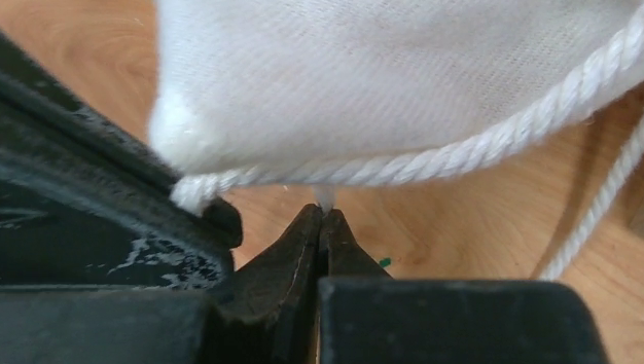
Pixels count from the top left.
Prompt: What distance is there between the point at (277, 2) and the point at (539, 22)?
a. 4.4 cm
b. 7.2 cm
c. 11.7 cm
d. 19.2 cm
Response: a

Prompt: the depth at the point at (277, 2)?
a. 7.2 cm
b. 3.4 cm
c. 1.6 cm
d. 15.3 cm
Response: a

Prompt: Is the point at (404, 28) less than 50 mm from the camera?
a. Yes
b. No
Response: b

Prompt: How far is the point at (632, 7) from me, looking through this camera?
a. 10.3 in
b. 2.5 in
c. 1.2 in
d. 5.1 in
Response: b

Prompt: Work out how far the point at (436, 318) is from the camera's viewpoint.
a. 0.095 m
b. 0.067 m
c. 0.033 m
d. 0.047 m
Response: c

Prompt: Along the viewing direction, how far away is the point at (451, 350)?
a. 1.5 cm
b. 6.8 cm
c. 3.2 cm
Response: c

